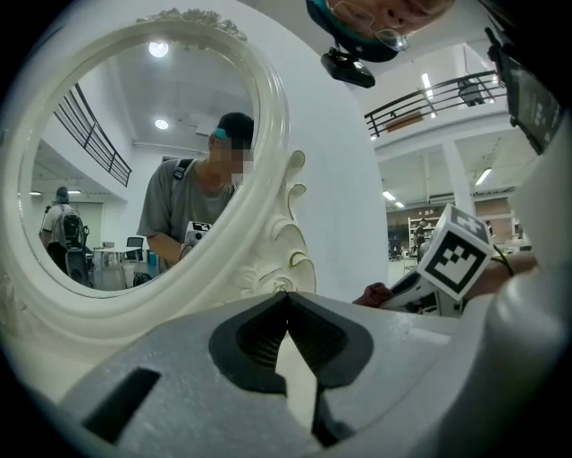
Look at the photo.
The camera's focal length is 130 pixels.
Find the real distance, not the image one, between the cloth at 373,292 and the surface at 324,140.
~35.7 cm
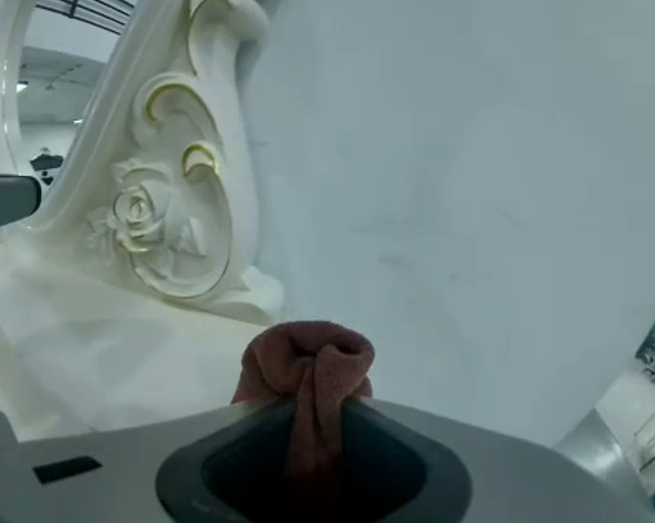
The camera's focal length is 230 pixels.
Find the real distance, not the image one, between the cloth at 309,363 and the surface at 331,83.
~17.2 cm
